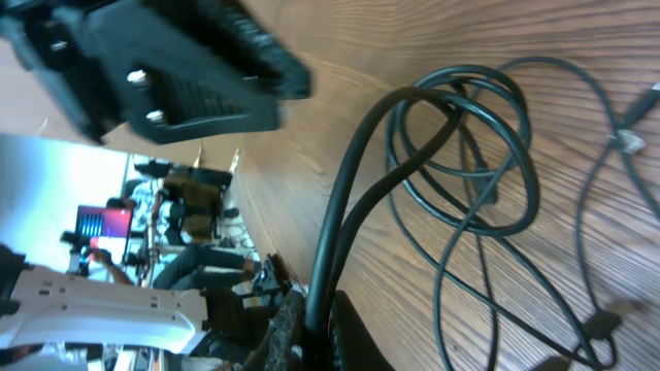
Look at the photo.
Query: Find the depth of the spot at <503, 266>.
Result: 27.7 cm, roughly.
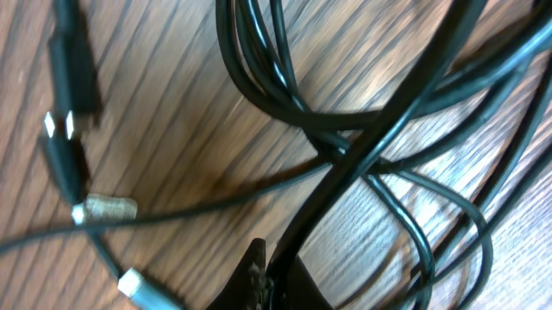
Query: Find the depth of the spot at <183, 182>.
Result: 10.8 cm, roughly.
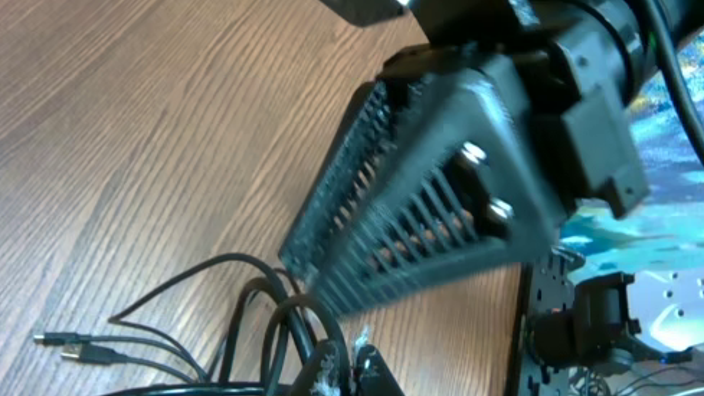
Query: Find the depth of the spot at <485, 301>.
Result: 58.4 cm, roughly.
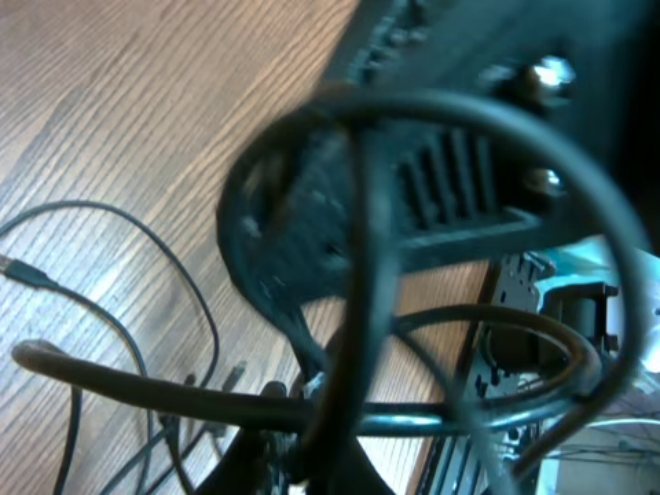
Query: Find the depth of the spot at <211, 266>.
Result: 41.1 cm, roughly.
